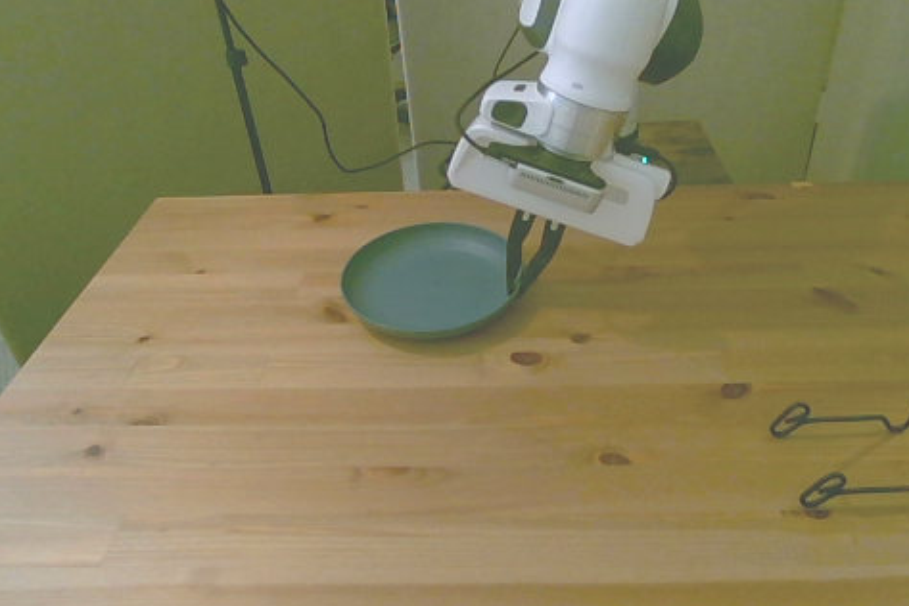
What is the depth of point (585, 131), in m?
0.647
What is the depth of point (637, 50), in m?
0.619
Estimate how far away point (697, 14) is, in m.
0.707
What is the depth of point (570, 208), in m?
0.707
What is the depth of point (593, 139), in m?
0.652
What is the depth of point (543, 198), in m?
0.707
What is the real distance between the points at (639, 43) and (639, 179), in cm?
12.7
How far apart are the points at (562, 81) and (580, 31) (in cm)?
4.5
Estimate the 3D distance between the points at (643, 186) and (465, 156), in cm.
16.9
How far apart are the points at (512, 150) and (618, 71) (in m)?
0.125
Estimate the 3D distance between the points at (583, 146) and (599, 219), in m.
0.084
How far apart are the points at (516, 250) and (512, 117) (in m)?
0.144
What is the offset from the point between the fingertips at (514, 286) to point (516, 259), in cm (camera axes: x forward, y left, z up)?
-2.7, -0.1, 2.9
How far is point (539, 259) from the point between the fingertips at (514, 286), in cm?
4.9
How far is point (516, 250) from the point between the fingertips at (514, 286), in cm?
5.0
